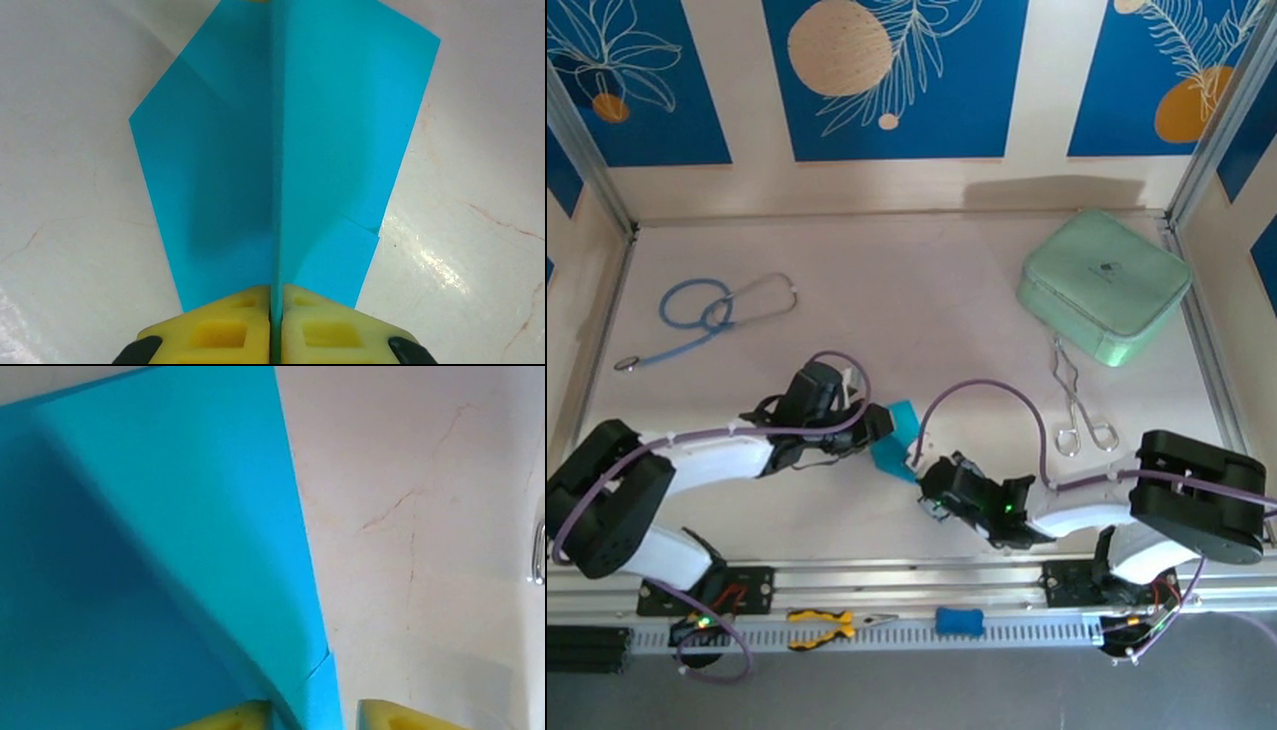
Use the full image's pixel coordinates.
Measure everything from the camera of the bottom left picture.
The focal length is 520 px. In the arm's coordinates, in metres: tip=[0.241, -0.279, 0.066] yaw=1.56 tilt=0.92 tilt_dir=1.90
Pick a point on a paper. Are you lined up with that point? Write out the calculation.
Paper: at (123, 548)
Where the gripper would land if it went straight down: (157, 656)
Offset right in the image ≈ -0.007 m
Offset up in the image ≈ 0.028 m
Image right, in the arm's axes = (cos(yaw), sin(yaw)) = (cos(1.56), sin(1.56)) = (0.011, 1.000)
Image up, in the arm's axes = (-sin(yaw), cos(yaw)) = (-1.000, 0.011)
Move = offset right * image right + offset up * image up = -0.007 * (0.011, 1.000) + 0.028 * (-1.000, 0.011) = (-0.028, -0.007) m
Target = tip + move = (0.241, -0.279) + (-0.028, -0.007) = (0.213, -0.286) m
Length of the move = sqrt((-0.028)^2 + (-0.007)^2) = 0.029 m
Lined up (within 0.02 m)? 0.029 >= 0.02, so no
